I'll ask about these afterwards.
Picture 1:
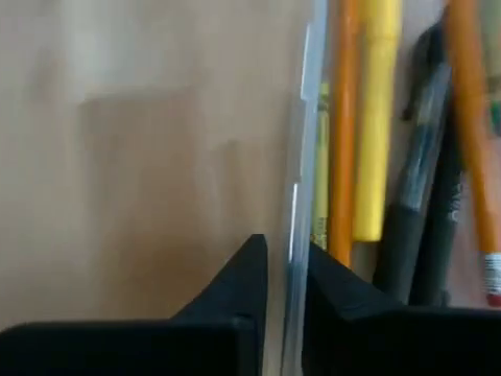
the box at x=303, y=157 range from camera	125 mm
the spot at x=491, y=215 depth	121 mm
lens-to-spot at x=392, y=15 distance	126 mm
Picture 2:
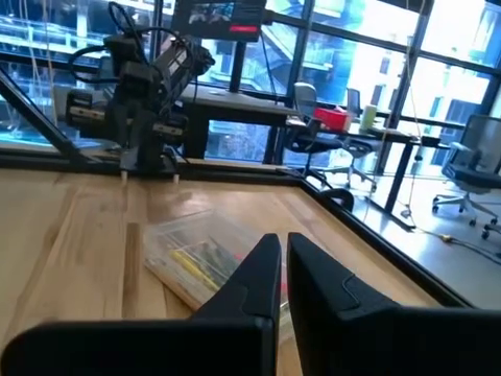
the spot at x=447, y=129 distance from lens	4389 mm
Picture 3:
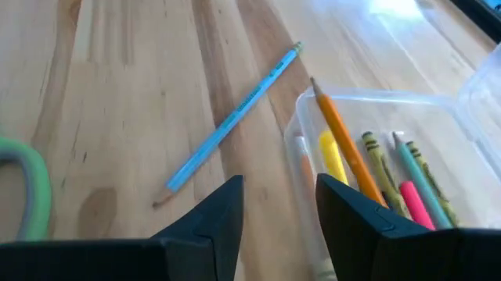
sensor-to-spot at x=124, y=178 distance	137 mm
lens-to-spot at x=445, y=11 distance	371 mm
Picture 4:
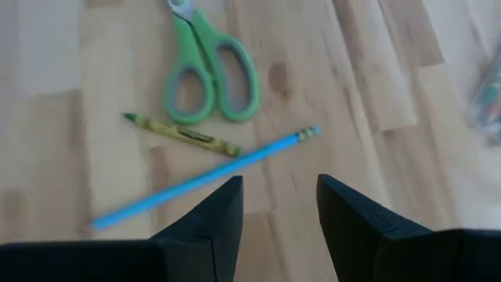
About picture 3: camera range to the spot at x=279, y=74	209 mm
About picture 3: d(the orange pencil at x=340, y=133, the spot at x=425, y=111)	128 mm
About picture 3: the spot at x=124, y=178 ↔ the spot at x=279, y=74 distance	138 mm
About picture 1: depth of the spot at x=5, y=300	95 mm
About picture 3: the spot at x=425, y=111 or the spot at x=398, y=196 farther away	the spot at x=425, y=111
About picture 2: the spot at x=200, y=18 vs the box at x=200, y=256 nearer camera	the box at x=200, y=256
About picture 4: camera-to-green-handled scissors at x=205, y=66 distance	204 mm
